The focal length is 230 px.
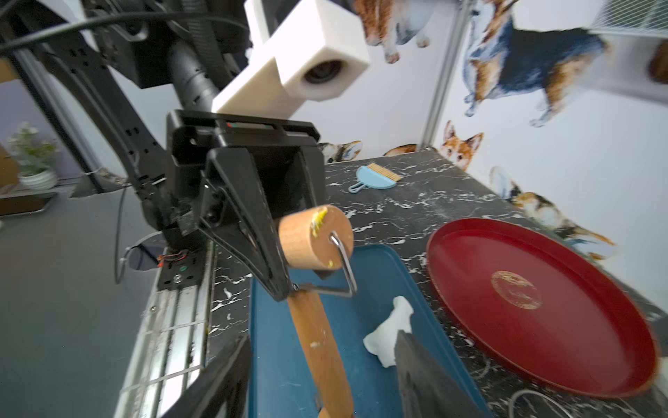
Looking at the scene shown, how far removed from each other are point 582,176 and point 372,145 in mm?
525

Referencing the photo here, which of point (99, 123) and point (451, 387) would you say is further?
point (99, 123)

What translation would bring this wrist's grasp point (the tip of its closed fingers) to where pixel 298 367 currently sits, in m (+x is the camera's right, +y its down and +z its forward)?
(-0.034, 0.138, 0.209)

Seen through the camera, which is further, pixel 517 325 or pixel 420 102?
pixel 420 102

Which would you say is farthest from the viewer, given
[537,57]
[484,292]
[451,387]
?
[537,57]

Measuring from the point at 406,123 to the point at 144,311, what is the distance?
848mm

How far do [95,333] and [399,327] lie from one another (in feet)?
1.445

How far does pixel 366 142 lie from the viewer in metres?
0.819

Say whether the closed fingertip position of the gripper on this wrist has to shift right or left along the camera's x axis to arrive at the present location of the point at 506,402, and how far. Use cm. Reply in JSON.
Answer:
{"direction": "right", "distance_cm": 22.1}

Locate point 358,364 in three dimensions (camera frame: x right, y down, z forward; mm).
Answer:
(45, 187, 306)

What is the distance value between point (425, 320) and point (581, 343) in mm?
216

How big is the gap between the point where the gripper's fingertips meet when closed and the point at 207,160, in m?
0.109

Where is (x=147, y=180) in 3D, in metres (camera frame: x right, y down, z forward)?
(-0.276, -0.045, 0.365)

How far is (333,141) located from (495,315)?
60.6 cm

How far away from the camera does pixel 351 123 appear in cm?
76.4

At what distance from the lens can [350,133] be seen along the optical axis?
784 mm

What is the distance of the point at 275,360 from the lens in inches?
12.29

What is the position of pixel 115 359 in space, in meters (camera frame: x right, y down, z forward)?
(-0.281, 0.186, 0.314)

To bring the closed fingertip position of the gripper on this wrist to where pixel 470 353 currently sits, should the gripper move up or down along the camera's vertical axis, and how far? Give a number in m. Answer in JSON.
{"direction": "down", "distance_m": 0.133}

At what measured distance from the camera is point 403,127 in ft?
2.704

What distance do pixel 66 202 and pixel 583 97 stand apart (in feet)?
3.837

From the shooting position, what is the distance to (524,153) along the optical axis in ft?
1.897

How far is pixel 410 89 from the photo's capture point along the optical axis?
29.73 inches

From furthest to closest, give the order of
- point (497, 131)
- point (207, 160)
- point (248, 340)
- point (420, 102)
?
1. point (420, 102)
2. point (497, 131)
3. point (207, 160)
4. point (248, 340)

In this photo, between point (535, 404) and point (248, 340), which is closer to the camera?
point (248, 340)

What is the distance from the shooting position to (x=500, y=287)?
0.405 meters

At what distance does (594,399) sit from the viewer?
0.286 meters
